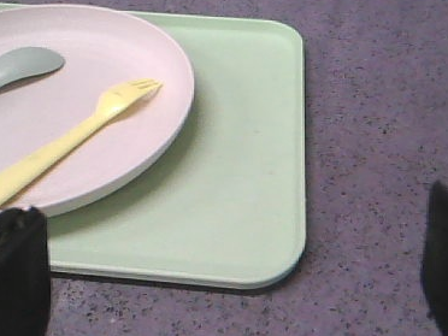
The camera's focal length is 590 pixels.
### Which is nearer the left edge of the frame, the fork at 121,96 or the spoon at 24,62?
the spoon

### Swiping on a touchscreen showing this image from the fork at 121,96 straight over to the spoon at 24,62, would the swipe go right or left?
left

